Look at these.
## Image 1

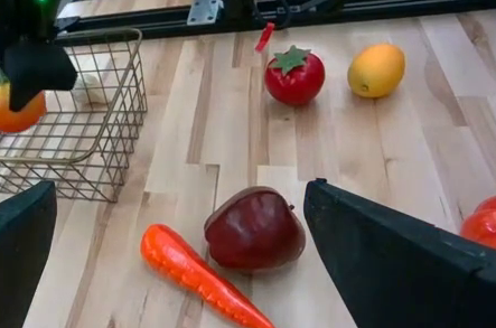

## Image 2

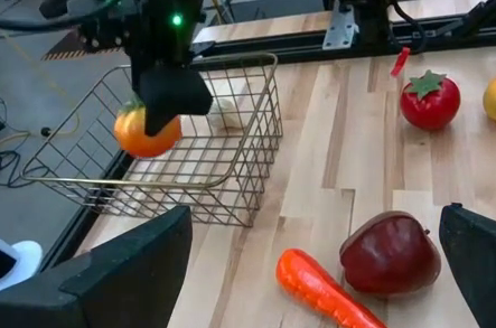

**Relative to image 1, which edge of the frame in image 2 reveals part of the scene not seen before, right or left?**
left

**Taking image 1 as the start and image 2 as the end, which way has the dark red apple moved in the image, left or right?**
right

